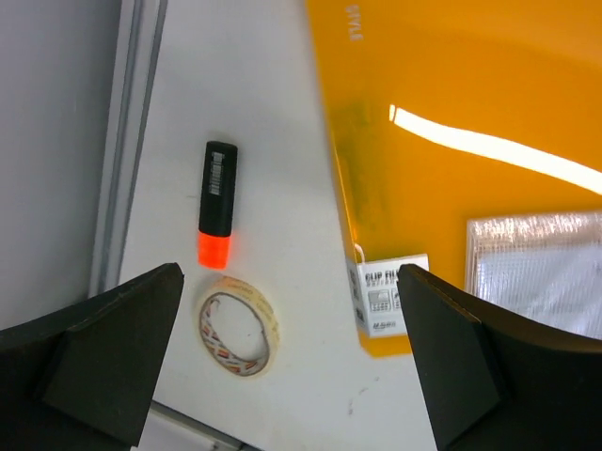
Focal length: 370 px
The true length of the highlighter, not its pixel size, is 0.10 metres.
